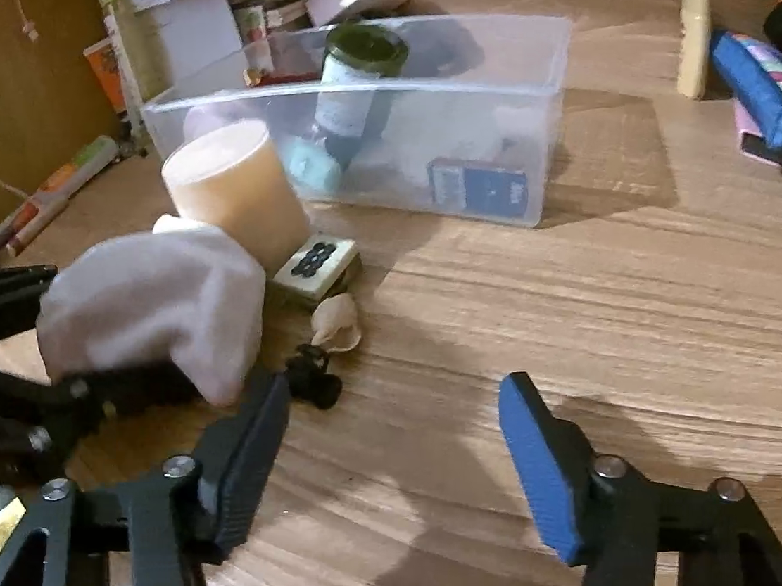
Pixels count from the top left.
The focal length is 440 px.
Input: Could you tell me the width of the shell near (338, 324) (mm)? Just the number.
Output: 19
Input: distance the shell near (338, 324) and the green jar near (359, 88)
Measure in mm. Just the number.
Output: 103
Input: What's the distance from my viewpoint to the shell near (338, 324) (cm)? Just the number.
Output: 16.1
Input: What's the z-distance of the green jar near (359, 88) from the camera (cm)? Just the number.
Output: 18.1
